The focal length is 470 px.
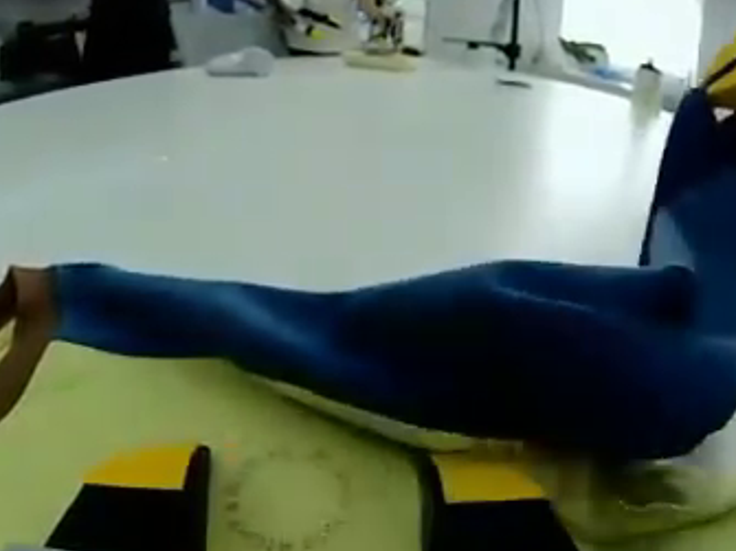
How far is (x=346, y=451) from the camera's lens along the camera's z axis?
12.5 centimetres

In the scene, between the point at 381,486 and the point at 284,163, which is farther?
the point at 284,163

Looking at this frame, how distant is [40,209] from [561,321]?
300 mm

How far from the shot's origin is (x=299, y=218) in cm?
26.5

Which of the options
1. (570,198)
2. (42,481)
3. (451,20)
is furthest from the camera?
(451,20)

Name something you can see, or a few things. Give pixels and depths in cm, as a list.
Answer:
- white worktop [335, 178]: 33.2 cm

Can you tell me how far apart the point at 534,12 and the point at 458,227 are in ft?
18.884

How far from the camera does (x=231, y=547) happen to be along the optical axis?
0.094 meters

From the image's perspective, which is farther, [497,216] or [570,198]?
[570,198]

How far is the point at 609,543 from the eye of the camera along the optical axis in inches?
3.95

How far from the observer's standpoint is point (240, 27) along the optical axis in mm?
1148

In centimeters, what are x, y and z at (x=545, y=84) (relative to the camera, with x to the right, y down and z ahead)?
(55.4, -57.0, 126.6)

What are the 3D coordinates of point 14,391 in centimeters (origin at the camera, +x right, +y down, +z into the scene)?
(-11.5, 4.0, 11.7)

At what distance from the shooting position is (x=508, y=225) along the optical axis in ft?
0.938

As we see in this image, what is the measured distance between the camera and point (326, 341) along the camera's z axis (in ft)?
0.443

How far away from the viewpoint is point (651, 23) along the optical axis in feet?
12.838

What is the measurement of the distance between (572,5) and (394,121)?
5400 millimetres

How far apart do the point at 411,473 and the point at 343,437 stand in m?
0.022
